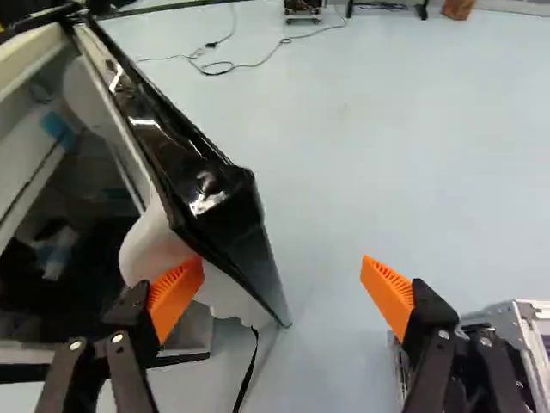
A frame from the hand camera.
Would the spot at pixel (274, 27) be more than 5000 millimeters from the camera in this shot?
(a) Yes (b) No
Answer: b
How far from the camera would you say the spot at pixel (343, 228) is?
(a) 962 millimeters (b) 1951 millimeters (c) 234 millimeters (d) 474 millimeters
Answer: a
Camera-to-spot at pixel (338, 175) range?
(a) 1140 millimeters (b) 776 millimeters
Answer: a
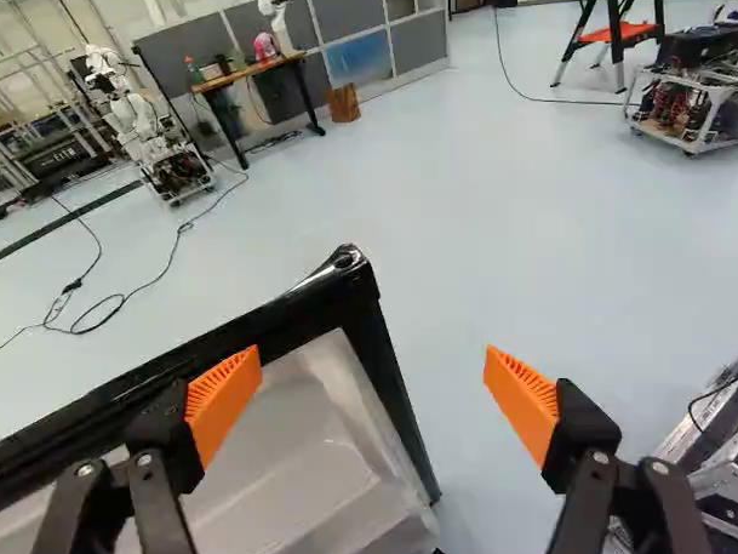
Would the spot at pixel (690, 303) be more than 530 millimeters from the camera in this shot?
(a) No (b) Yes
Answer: b
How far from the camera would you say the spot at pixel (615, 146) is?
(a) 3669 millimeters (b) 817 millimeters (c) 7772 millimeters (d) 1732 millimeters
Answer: d
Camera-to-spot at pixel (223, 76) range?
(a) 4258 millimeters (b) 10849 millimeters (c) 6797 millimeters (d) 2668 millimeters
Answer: d
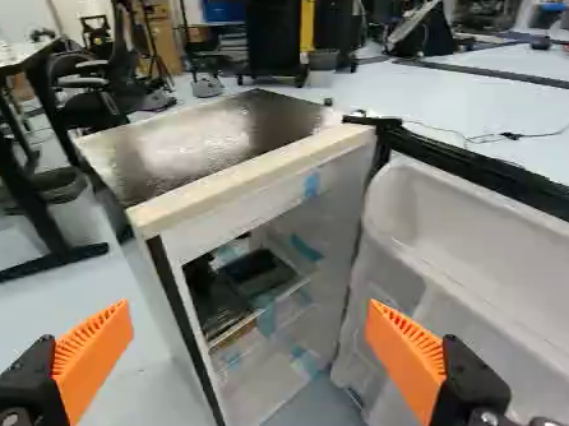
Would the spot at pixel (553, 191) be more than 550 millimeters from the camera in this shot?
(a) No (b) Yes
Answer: a
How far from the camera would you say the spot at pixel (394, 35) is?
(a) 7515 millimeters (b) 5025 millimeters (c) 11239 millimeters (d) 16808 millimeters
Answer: b
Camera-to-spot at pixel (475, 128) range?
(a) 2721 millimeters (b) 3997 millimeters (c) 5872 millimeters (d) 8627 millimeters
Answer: a
